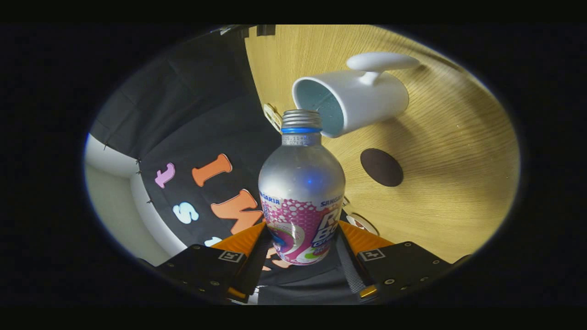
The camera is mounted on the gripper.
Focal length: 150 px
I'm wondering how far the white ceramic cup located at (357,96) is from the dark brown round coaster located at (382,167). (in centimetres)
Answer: 14.4 centimeters.
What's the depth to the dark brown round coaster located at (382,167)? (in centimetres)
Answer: 18.7 centimeters.
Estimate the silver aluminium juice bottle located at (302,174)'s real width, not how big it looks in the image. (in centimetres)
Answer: 5.8 centimeters.
